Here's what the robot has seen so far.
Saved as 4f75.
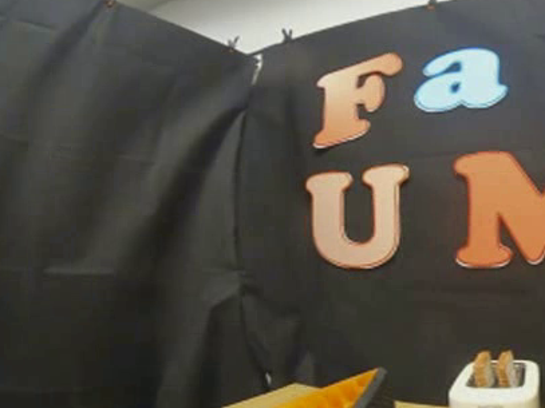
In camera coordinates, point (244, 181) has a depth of 123.3 cm.
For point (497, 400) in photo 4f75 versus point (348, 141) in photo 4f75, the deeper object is point (348, 141) in photo 4f75.
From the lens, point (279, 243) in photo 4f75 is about 115.3 cm away.
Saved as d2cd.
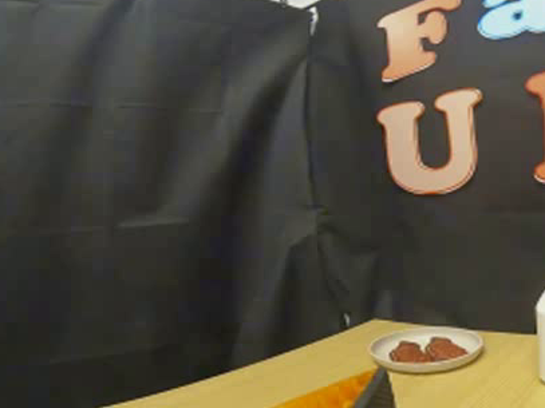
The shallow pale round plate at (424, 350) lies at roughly 71.1 cm from the camera.
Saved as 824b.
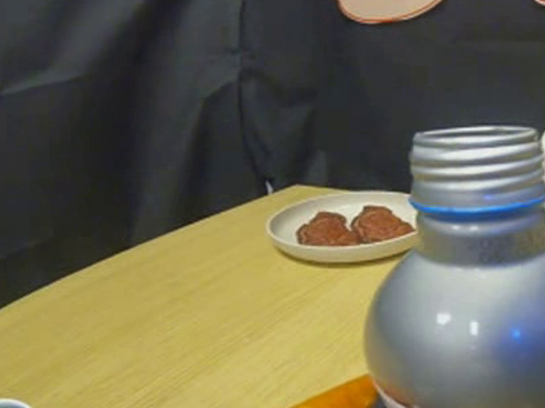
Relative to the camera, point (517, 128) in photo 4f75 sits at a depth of 76.2 cm.
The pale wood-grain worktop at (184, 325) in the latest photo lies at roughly 38.4 cm from the camera.
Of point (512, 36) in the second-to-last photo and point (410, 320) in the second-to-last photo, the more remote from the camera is point (410, 320) in the second-to-last photo.
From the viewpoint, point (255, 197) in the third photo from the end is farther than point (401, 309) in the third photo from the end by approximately 29.3 cm.
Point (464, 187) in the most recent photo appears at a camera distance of 8.0 cm.
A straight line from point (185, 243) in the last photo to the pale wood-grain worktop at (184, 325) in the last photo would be 20.9 cm long.
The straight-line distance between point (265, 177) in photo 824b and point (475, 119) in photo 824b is 39.3 cm.
